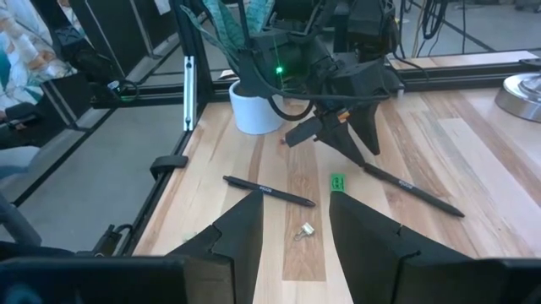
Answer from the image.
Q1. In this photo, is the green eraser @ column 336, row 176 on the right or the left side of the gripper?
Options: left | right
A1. right

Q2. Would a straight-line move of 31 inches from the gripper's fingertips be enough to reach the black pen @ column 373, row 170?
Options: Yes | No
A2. Yes

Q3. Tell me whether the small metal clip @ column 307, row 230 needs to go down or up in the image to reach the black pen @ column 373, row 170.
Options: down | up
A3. up

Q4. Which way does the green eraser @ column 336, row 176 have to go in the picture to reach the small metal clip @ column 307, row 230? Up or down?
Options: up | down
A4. down

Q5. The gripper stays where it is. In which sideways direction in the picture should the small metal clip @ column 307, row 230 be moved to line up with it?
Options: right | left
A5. left

